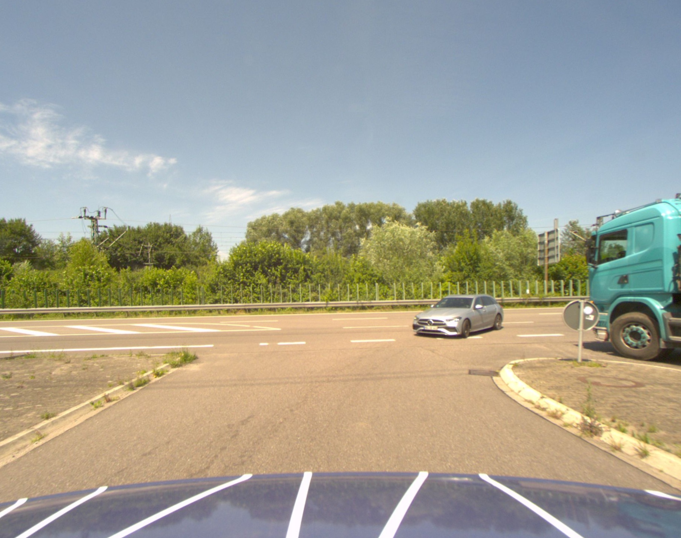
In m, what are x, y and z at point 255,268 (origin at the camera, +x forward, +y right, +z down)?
(25.47, -6.52, -0.01)

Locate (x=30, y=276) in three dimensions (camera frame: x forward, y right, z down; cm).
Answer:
(2410, -2384, 55)

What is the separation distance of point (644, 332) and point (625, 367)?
2.74ft

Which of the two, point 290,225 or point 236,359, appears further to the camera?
point 290,225

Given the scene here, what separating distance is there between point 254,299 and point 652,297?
69.9ft

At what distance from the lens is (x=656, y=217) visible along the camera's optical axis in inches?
308

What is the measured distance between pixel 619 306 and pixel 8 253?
222 feet

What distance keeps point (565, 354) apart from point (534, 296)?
741 inches

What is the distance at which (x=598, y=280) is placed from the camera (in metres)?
9.09

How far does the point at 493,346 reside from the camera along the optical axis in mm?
10874

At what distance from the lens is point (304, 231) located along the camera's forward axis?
61655 mm

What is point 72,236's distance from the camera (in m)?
55.4

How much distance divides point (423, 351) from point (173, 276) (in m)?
20.9

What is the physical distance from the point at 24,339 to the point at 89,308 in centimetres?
869

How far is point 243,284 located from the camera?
25289mm

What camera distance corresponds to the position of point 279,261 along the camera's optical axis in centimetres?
2725

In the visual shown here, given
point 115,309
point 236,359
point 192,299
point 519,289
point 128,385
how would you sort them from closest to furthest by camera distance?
point 128,385, point 236,359, point 115,309, point 192,299, point 519,289

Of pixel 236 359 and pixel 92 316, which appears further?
pixel 92 316

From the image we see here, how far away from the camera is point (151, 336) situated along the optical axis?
13274mm

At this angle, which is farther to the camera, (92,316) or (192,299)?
(192,299)

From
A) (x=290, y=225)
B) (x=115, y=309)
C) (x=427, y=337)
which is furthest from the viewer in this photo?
(x=290, y=225)

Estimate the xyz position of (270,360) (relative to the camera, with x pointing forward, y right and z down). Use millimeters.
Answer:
(8777, -1886, 2447)

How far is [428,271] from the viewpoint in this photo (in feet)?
92.6
